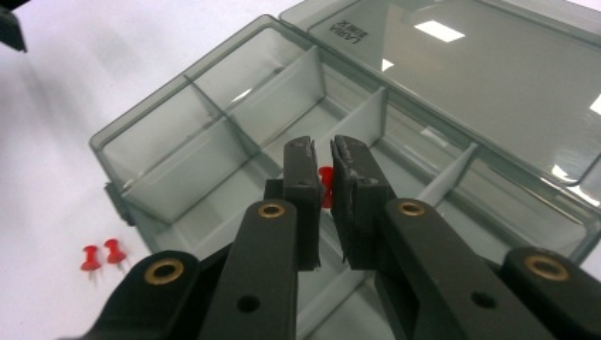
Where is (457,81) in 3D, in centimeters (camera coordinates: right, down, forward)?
(9.7, -5.5, 19.0)

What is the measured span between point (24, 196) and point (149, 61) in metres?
0.136

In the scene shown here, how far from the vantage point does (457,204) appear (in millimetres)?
155

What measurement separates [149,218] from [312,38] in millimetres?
132

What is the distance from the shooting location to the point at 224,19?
0.269 meters

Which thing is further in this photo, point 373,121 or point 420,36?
point 420,36

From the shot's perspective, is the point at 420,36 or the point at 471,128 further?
the point at 420,36

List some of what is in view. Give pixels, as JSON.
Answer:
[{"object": "red push pin", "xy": [328, 184]}]

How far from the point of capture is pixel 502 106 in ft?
0.576

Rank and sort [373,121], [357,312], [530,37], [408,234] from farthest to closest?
1. [530,37]
2. [373,121]
3. [357,312]
4. [408,234]

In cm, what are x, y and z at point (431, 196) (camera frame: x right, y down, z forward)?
(5.6, 1.1, 13.2)

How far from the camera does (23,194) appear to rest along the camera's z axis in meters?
0.216

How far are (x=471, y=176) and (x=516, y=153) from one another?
0.089ft

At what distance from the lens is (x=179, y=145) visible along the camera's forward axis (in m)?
0.207

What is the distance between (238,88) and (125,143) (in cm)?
8.0

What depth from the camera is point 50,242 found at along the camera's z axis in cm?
19.1

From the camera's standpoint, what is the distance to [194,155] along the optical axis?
6.25 inches

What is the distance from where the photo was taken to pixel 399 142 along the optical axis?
17.8cm
